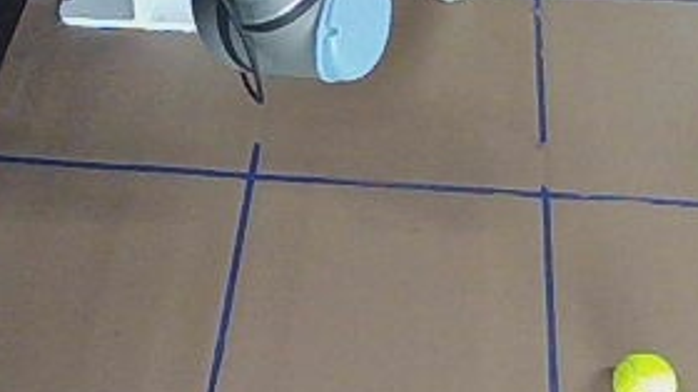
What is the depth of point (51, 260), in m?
1.178
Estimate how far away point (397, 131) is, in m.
1.299
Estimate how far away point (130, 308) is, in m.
1.131
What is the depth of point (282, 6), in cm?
83.7
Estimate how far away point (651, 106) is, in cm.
132.8
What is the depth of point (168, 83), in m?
1.347
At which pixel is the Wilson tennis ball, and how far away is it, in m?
(644, 383), 1.019 m
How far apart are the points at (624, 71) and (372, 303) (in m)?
0.544
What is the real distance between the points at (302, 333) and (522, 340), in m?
0.266
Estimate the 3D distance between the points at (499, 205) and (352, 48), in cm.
42.4
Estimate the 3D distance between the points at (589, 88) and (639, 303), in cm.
35.8
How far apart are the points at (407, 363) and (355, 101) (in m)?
0.420
